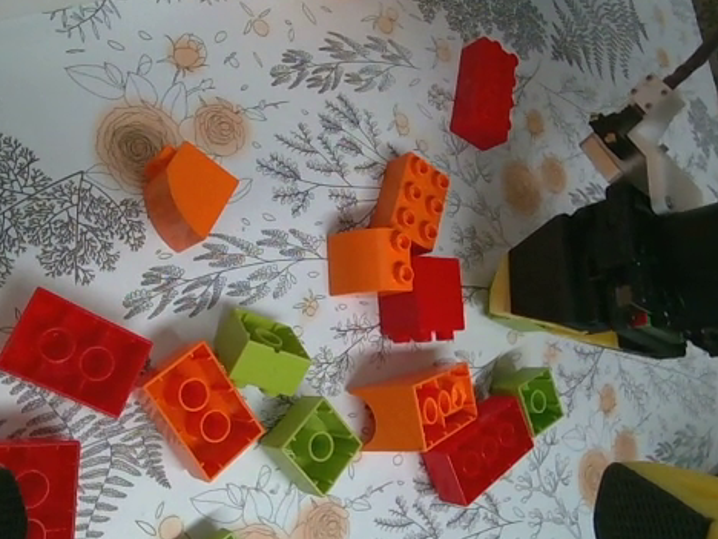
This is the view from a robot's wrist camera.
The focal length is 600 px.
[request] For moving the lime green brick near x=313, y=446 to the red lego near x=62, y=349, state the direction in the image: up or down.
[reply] up
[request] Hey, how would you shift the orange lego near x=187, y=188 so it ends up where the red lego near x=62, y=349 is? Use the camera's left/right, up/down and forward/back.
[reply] left 4.1 centimetres, down 6.2 centimetres, back 2.6 centimetres
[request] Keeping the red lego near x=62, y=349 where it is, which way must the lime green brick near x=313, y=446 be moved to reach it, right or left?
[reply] left
